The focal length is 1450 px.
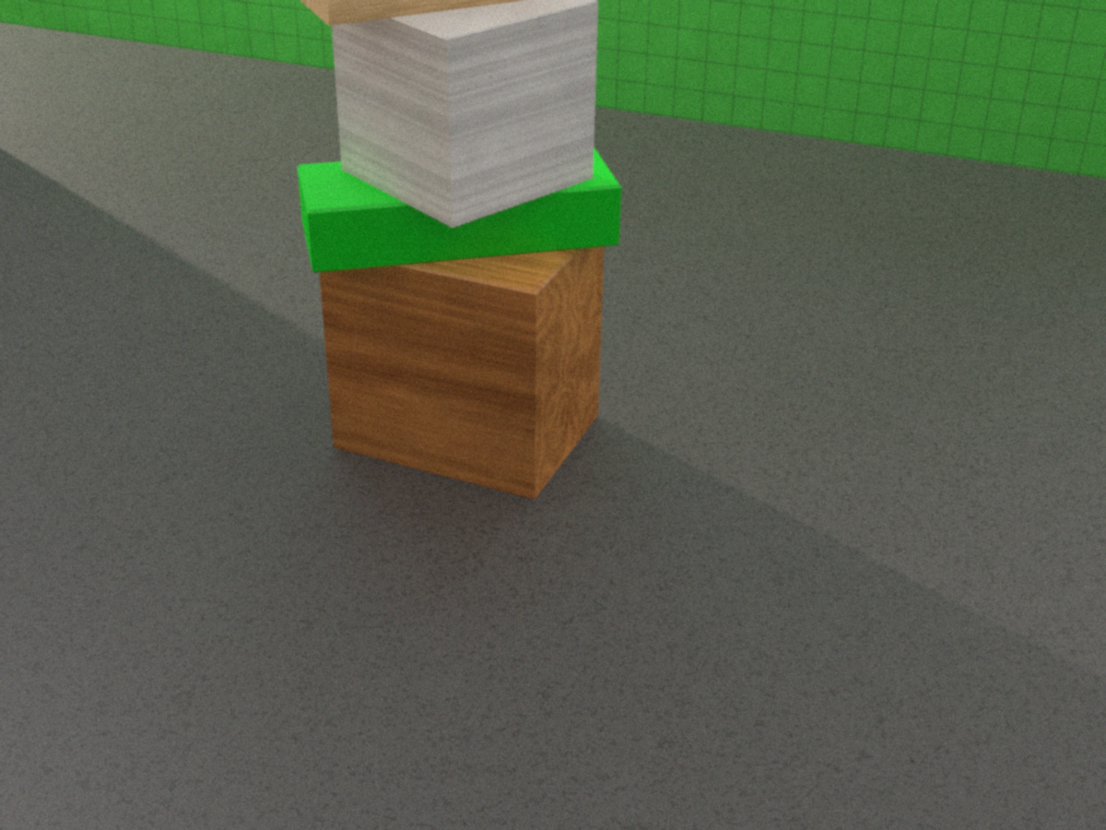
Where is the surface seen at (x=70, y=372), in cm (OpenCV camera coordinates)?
(-19.8, -1.8, 59.4)

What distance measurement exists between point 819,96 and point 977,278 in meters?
0.433

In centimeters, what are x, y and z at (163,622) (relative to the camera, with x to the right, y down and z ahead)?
(-12.4, 6.6, 46.3)

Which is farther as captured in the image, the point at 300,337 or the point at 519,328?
the point at 300,337

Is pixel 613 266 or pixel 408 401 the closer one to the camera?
pixel 408 401

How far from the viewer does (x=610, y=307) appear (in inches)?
25.49

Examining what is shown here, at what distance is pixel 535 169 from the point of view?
477mm

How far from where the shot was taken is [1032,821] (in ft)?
1.304

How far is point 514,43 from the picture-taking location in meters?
0.449

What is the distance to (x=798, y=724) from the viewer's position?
428mm

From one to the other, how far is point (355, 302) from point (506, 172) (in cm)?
7.8

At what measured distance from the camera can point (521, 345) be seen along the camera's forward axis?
1.605ft

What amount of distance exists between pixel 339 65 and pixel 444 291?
3.24 inches

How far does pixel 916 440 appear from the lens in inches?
21.99

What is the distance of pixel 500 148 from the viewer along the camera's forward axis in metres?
0.463

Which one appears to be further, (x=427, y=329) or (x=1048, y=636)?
(x=427, y=329)

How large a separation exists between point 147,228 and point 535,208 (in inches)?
11.55
